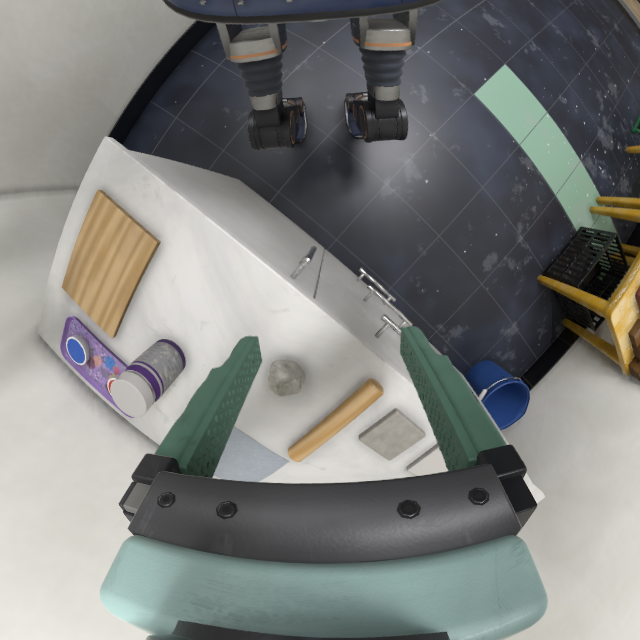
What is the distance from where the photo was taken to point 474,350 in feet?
4.20

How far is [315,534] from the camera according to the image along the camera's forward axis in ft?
0.15

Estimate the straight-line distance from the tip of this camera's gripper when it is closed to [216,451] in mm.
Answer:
91

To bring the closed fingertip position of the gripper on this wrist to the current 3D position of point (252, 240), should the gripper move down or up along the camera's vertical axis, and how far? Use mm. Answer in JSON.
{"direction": "up", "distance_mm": 146}

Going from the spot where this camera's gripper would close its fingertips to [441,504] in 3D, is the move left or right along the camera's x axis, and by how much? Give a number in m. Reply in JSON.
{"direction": "right", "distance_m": 0.019}

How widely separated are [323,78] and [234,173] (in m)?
0.54

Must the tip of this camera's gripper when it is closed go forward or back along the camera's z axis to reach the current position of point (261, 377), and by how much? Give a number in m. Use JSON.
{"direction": "forward", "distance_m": 0.272}

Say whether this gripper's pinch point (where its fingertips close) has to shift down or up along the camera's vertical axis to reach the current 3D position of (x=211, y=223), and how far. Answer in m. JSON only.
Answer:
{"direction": "up", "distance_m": 0.143}

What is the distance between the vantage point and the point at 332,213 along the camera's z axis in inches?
43.29

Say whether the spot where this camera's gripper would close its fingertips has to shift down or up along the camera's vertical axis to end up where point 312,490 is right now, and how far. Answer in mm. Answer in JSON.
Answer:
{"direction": "down", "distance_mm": 22}

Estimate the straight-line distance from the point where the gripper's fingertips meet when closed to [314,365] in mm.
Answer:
266

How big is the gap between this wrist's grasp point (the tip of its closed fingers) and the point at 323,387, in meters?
0.29

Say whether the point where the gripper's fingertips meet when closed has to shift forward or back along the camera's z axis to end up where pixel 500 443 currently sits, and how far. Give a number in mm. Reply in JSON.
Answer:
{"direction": "back", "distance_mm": 97}

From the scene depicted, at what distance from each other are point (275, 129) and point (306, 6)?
0.45 metres

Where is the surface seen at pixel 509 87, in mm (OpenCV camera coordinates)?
(847, -1039, 830)

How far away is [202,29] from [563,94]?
172.0cm

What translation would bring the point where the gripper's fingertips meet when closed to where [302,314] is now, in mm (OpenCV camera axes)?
(-29, -22, 233)

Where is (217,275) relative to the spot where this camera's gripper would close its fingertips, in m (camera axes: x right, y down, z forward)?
(-0.146, -0.075, 0.218)

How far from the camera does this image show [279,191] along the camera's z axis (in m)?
1.07

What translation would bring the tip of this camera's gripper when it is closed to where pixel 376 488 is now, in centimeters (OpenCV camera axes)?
(0.6, 2.1, -11.3)
